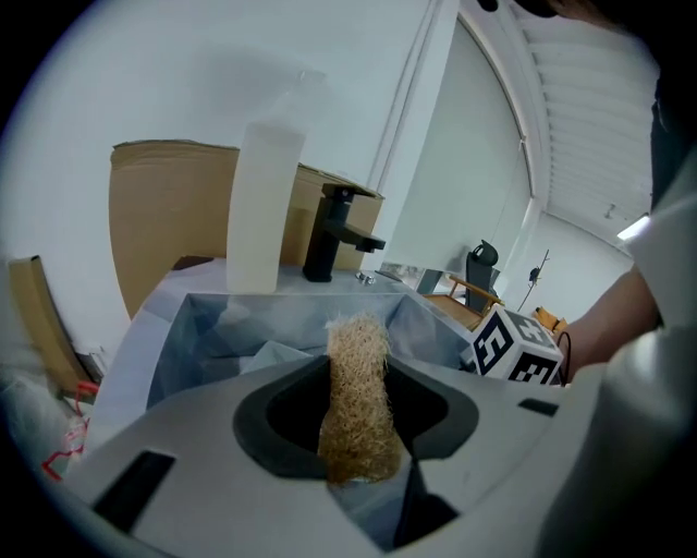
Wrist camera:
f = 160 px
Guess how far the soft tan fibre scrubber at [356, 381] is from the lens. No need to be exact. Estimated at 3 inches.
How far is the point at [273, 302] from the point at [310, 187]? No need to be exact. About 9 inches apart.
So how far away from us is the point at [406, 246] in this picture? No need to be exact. Looks like 33 inches.
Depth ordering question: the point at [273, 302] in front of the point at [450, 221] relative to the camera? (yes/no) Yes
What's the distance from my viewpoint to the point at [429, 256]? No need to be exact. It's about 39 inches away.
